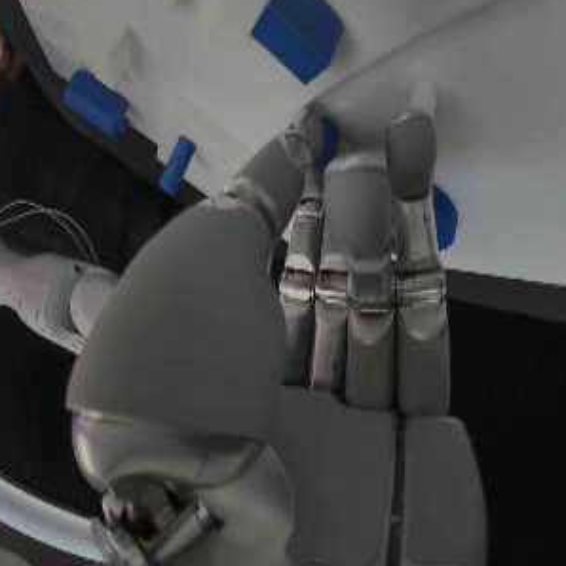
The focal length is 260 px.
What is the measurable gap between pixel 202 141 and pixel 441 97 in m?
0.164

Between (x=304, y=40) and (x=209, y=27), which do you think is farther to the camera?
(x=209, y=27)

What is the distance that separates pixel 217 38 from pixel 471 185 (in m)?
0.132

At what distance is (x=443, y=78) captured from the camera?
69mm

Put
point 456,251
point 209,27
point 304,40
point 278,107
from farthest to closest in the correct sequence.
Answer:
point 456,251
point 278,107
point 209,27
point 304,40

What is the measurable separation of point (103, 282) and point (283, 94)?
1.047 feet

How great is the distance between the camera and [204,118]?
155 mm

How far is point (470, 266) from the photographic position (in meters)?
0.162

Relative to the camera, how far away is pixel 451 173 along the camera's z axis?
0.106 m

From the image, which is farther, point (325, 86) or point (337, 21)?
point (325, 86)

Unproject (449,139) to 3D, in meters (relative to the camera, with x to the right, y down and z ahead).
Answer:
(0.071, -0.045, 0.090)

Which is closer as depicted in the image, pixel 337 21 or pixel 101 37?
pixel 337 21

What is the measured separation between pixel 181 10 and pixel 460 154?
134 mm

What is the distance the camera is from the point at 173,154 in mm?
168

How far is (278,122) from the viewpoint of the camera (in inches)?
4.99

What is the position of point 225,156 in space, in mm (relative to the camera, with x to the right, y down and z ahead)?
(-44, -78, 187)

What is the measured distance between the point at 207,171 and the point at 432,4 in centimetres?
21.0

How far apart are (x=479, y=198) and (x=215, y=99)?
0.152 meters

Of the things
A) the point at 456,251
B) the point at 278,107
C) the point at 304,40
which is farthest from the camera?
the point at 456,251

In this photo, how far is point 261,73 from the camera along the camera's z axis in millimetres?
100

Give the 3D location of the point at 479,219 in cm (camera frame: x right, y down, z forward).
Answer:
(10.9, -2.4, 12.0)

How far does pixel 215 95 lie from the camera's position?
0.129 meters

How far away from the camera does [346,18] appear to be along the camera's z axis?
0.060m
